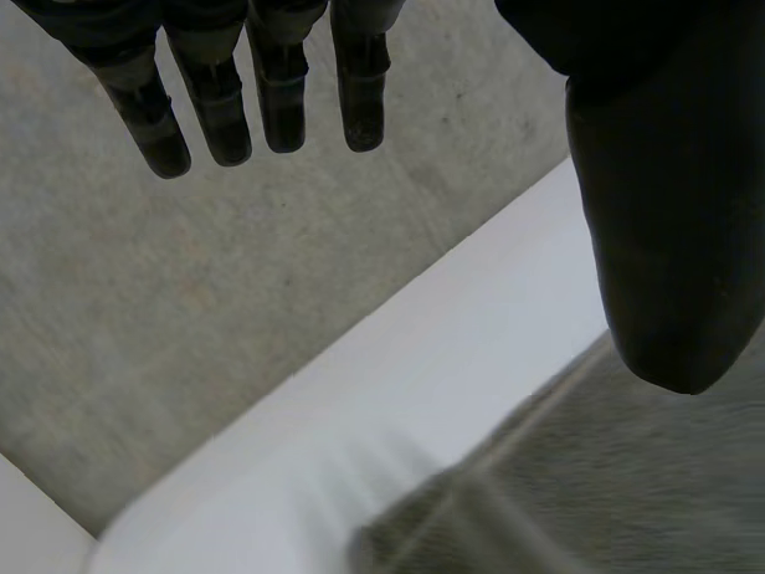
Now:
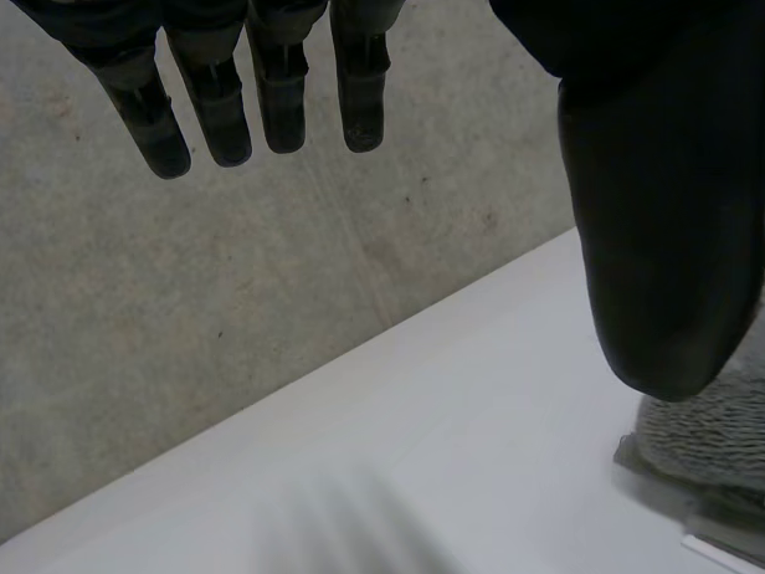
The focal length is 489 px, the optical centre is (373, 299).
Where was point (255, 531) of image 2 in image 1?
[384, 450]
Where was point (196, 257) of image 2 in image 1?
[251, 209]
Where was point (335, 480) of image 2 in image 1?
[448, 392]
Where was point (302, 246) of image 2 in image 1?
[351, 183]
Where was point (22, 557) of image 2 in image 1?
[153, 514]
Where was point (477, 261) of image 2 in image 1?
[521, 173]
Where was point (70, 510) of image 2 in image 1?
[180, 469]
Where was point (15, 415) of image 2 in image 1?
[110, 389]
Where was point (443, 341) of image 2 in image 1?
[510, 252]
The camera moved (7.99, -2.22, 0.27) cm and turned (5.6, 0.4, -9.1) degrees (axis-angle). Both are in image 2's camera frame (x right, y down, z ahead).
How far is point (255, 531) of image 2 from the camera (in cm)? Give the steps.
Same point in image 1: (384, 450)
Lens distortion: small
Corrected for the turn = (384, 450) rotated by (-5.6, -0.4, 9.1) degrees = (352, 504)
Shift in x = 352 - 255 = 97 px
Pixels from centre = 352 - 373 = -21 px
Depth = (focal length * move right - pixels from centre * move ahead) / shift = (489 * 7.99 - (-21) * 0.27) / 97 = (3907.11 - (-5.67)) / 97 = 3912.78 / 97 = 40.3 cm
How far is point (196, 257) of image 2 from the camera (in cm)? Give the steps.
Same point in image 1: (251, 209)
Lens distortion: small
Corrected for the turn = (251, 209) rotated by (-5.6, -0.4, 9.1) degrees = (261, 239)
Shift in x = 261 - 196 = 65 px
Pixels from centre = 261 - 373 = -112 px
Depth = (focal length * move right - pixels from centre * move ahead) / shift = (489 * 7.99 - (-112) * 0.27) / 65 = (3907.11 - (-30.24)) / 65 = 3937.35 / 65 = 60.6 cm
